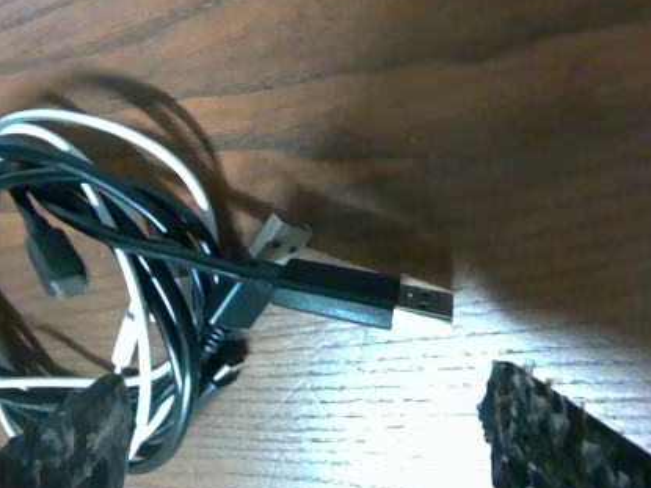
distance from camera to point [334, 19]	4.8 inches
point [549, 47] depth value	4.2 inches
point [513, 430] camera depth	3.1 inches
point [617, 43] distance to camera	4.1 inches
